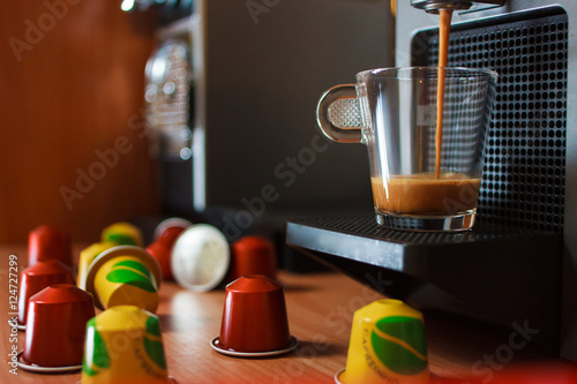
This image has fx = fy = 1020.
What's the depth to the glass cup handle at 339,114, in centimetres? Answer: 44.4
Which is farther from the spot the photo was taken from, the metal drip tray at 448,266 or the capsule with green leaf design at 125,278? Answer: capsule with green leaf design
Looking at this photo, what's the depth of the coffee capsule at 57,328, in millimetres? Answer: 409
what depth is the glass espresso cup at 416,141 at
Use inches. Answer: 16.4
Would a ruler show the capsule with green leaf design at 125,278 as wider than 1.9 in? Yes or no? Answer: no
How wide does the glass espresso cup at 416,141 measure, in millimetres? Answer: 59
